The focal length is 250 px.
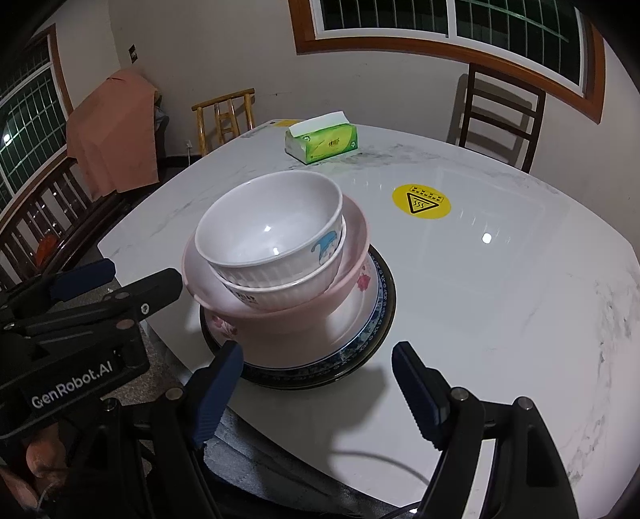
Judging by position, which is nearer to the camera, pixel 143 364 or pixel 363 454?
pixel 143 364

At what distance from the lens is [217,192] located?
456 mm

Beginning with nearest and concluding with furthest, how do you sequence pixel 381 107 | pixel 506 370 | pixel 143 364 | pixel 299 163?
pixel 143 364 < pixel 506 370 < pixel 299 163 < pixel 381 107

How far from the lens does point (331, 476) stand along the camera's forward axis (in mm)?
144

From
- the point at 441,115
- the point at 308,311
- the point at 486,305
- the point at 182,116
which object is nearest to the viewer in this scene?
the point at 308,311

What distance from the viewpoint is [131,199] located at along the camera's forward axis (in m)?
1.76

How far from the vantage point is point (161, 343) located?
0.25 metres

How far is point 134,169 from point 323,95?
5.552ft

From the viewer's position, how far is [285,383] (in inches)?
7.10

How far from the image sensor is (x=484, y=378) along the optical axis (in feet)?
0.59

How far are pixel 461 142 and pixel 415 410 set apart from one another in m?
1.12

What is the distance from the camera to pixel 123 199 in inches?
64.57

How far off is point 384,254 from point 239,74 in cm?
162.3

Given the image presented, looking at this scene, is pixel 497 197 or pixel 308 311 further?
pixel 497 197

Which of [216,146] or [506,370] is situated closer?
[506,370]

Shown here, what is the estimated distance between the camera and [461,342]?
211mm

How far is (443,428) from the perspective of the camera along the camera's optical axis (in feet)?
0.19

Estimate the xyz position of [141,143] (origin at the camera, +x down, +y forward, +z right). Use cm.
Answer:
(-102.7, 153.0, -151.0)

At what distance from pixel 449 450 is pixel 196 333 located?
0.27 meters

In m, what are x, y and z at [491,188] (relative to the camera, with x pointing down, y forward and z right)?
(-0.148, 0.393, 0.341)

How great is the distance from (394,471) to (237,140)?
32.63 inches

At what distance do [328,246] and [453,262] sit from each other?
20.3cm

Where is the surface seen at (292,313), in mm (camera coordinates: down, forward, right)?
(32, 147, -17)
